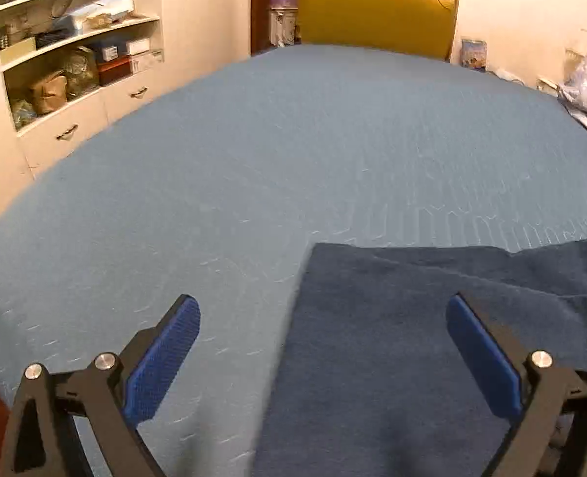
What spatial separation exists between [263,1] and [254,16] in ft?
0.540

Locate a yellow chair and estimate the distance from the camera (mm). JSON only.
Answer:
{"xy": [374, 13], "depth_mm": 1147}

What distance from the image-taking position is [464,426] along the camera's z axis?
0.459 ft

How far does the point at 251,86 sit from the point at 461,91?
0.638 metres

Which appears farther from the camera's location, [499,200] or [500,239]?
[499,200]

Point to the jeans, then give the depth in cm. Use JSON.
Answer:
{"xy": [403, 360], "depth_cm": 18.4}

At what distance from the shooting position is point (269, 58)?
3.321 feet

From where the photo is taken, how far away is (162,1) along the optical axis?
4.123ft

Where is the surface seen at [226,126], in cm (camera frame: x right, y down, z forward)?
(-12.1, -19.3, 49.4)

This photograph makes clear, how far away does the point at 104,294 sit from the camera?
23.5 centimetres

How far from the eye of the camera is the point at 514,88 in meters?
0.935

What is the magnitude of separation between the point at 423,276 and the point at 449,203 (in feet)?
0.461

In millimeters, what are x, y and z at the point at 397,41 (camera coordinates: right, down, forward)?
(509, -1000, 1231)

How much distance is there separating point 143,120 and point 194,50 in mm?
1564

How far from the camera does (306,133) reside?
465 millimetres

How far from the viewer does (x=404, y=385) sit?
0.170 meters

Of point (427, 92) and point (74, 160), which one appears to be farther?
point (427, 92)

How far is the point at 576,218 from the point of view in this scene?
297 mm

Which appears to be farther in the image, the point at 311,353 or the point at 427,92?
the point at 427,92
